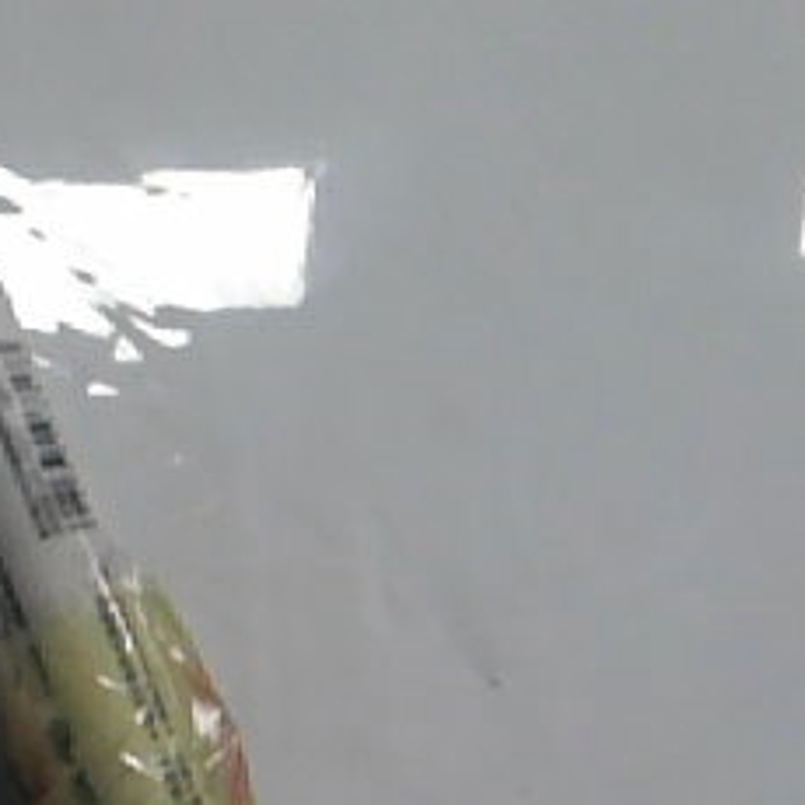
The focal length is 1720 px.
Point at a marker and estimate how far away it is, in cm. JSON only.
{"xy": [113, 733], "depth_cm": 20.3}
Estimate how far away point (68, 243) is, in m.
0.244
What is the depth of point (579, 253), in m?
0.280
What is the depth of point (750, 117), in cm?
30.2
